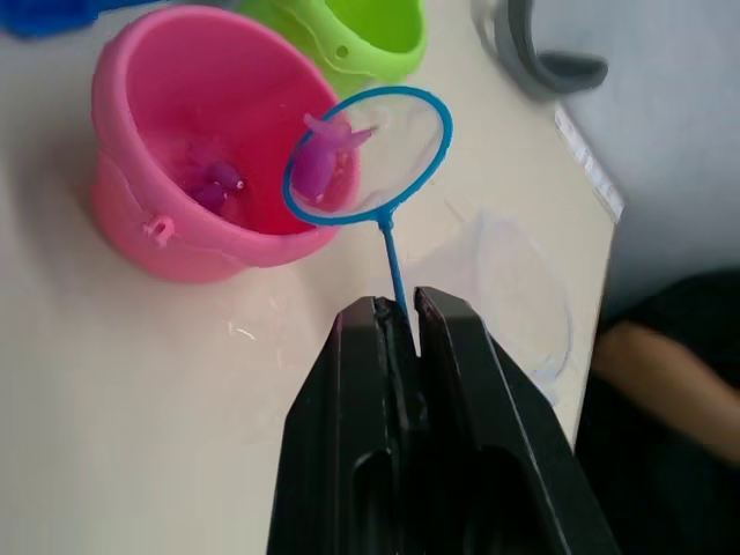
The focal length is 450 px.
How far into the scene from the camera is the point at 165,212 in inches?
6.62

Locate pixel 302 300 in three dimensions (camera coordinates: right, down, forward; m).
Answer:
(-0.044, 0.017, 0.294)

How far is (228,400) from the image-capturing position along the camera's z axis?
25.1cm

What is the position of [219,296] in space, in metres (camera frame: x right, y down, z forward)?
(-0.087, 0.013, 0.261)

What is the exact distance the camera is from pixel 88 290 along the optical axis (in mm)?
225

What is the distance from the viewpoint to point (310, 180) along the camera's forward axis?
202 mm

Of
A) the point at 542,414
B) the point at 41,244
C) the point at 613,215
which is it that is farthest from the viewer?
the point at 613,215

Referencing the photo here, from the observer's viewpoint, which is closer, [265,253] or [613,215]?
[265,253]

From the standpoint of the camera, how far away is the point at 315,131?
0.665 ft

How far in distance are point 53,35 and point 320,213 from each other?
7.89 inches

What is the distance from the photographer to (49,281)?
8.54 inches

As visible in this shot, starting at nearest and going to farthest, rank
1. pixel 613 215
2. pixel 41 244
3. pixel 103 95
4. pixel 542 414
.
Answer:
1. pixel 542 414
2. pixel 103 95
3. pixel 41 244
4. pixel 613 215

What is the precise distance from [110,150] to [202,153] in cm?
9.2

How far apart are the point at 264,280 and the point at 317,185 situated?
100 mm

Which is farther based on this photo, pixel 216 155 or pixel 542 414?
pixel 216 155

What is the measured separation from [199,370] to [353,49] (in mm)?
199

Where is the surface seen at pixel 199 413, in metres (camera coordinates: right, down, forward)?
(-0.091, 0.074, 0.240)

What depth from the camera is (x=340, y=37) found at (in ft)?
0.830

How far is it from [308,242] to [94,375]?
12.4 cm

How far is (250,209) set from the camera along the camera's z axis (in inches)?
10.46

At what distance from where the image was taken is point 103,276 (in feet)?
0.758

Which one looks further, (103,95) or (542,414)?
(103,95)

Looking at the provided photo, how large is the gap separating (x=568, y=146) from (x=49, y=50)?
612 mm
